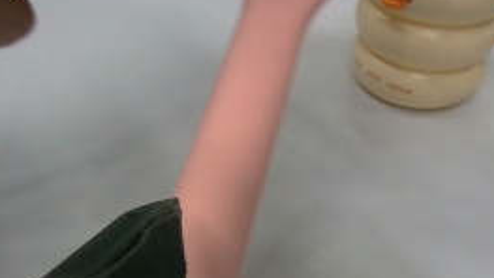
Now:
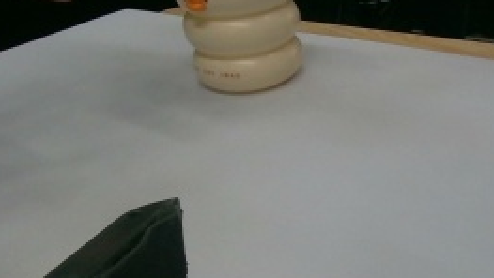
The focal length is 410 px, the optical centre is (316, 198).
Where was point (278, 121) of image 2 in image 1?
[440, 165]
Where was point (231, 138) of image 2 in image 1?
[385, 176]
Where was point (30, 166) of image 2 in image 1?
[158, 148]
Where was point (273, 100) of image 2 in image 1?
[433, 129]
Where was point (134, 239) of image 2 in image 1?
on the gripper
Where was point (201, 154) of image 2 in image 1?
[350, 193]
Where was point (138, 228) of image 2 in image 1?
on the gripper
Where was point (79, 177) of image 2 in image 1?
hidden
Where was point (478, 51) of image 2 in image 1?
out of view
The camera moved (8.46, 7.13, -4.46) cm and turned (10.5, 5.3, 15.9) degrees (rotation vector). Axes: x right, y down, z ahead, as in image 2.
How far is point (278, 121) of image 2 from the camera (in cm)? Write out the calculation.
In image 1: (440, 165)
Lens distortion: small
Corrected for the turn = (440, 165) rotated by (-10.5, -5.3, -15.9) degrees = (396, 213)
Parallax in x = 396 - 278 = 118 px
Pixels from centre = 396 - 316 = 80 px
Depth = (focal length · move right - pixels from centre · move ahead) / parallax = (410 · 8.46 - 80 · (-4.46)) / 118 = (3468.6 - (-356.8)) / 118 = 3825.4 / 118 = 32.4 cm
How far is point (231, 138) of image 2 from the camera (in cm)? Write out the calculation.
In image 1: (385, 176)
Lens distortion: small
Corrected for the turn = (385, 176) rotated by (-10.5, -5.3, -15.9) degrees = (349, 238)
Parallax in x = 349 - 231 = 118 px
Pixels from centre = 349 - 316 = 33 px
Depth = (focal length · move right - pixels from centre · move ahead) / parallax = (410 · 8.46 - 33 · (-4.46)) / 118 = (3468.6 - (-147.18)) / 118 = 3615.78 / 118 = 30.6 cm
